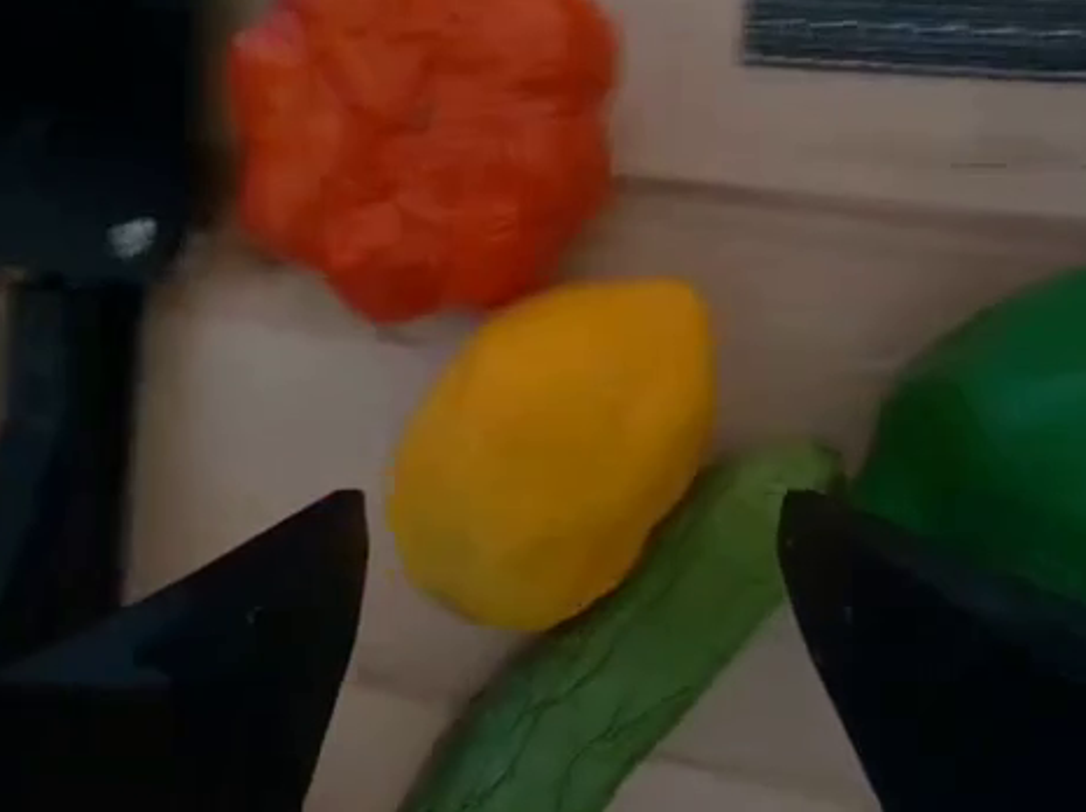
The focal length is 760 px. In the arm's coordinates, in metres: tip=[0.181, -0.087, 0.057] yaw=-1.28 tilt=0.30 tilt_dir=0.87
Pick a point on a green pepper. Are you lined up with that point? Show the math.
Green pepper: at (1068, 416)
Going straight down, the gripper lands at: (596, 485)
Gap right in the picture ~ 0.072 m
Gap up in the picture ~ 0.016 m
Picture right, in the arm's axes = (cos(yaw), sin(yaw)) = (cos(-1.28), sin(-1.28)) = (0.287, -0.958)
Picture up, in the arm's axes = (-sin(yaw), cos(yaw)) = (0.958, 0.287)
Move = gap right * picture right + gap up * picture up = 0.072 * (0.287, -0.958) + 0.016 * (0.958, 0.287) = (0.036, -0.064) m
Target = tip + move = (0.181, -0.087) + (0.036, -0.064) = (0.217, -0.151) m
Length of the move = sqrt(0.036**2 + (-0.064)**2) = 0.073 m
Lined up (within 0.02 m)? 0.073 >= 0.02, so no
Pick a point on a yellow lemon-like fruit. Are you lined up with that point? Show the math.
Yellow lemon-like fruit: at (550, 449)
Going straight down, the gripper lands at: (596, 485)
Gap right in the picture ~ -0.008 m
Gap up in the picture ~ 0.007 m
Picture right, in the arm's axes = (cos(yaw), sin(yaw)) = (cos(-1.28), sin(-1.28)) = (0.287, -0.958)
Picture up, in the arm's axes = (-sin(yaw), cos(yaw)) = (0.958, 0.287)
Move = gap right * picture right + gap up * picture up = -0.008 * (0.287, -0.958) + 0.007 * (0.958, 0.287) = (0.004, 0.010) m
Target = tip + move = (0.181, -0.087) + (0.004, 0.010) = (0.185, -0.077) m
Length of the move = sqrt(0.004**2 + 0.010**2) = 0.011 m
Lined up (within 0.02 m)? 0.011 < 0.02, so yes
